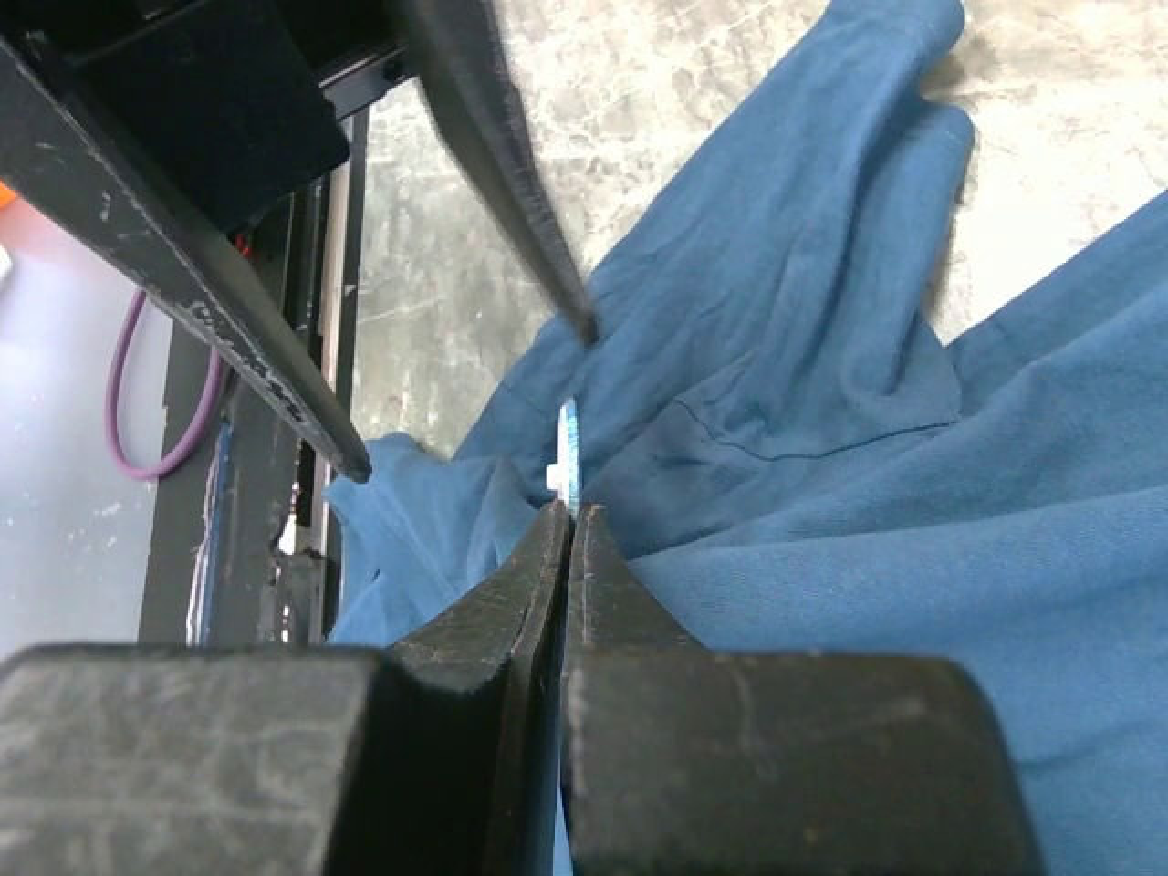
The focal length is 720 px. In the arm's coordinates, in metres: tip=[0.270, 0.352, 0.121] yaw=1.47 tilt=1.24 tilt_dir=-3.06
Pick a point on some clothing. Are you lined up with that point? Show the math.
Clothing: pixel (825, 479)
Going straight down, the gripper lands at: (670, 557)
Error right in the picture ≈ 0.036 m
Error up in the picture ≈ 0.026 m
Picture right, in the arm's axes = (cos(yaw), sin(yaw)) = (cos(1.47), sin(1.47)) = (0.101, 0.995)
Picture up, in the arm's axes = (-sin(yaw), cos(yaw)) = (-0.995, 0.101)
Move = error right × picture right + error up × picture up = 0.036 × (0.101, 0.995) + 0.026 × (-0.995, 0.101) = (-0.022, 0.038) m
New position = tip + move = (0.270, 0.352) + (-0.022, 0.038) = (0.248, 0.390) m
Length of the move = √((-0.022)² + 0.038²) = 0.044 m
Lined up (within 0.02 m)? 0.044 ≥ 0.02, so no
